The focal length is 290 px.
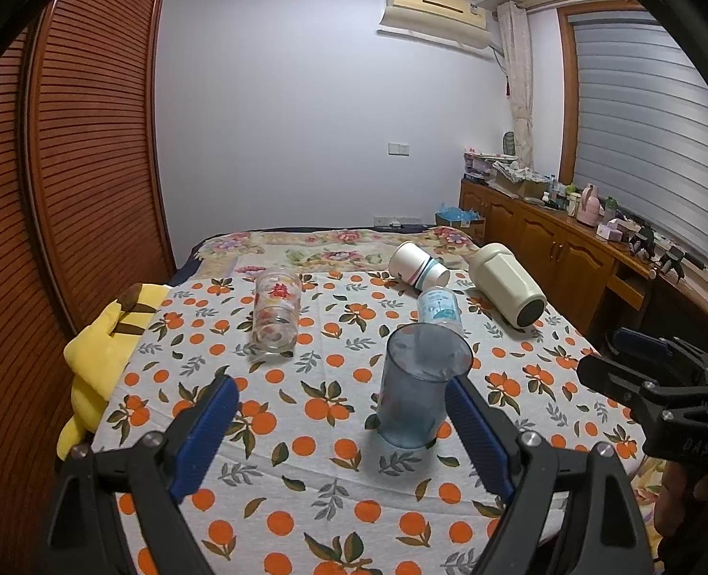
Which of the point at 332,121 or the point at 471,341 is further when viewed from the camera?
the point at 332,121

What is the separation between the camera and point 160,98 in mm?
1487

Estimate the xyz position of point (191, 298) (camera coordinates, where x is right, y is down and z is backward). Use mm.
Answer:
(-264, 16, -423)

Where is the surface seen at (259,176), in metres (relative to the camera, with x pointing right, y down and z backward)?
(-0.703, -0.846, -2.014)

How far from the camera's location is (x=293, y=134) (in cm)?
191.4

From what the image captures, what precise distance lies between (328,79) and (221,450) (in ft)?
7.46

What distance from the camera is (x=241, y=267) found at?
107.9cm

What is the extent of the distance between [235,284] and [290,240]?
958mm

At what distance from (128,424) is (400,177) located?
2358 mm

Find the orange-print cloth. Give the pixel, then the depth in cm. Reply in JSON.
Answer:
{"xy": [298, 440], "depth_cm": 23.6}

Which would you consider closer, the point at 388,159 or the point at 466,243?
the point at 466,243

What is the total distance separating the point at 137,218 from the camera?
34.65 inches

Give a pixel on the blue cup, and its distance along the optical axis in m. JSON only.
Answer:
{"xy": [419, 386], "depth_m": 0.188}

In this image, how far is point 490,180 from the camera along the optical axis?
76.73 inches

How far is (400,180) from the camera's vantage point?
2.25 m

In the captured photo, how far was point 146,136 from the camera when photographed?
0.87 meters

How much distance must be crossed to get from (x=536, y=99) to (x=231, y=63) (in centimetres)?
233.6

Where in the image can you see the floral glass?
(276, 314)

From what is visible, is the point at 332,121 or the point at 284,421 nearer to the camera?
the point at 284,421

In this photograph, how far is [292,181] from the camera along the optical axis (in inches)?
82.45
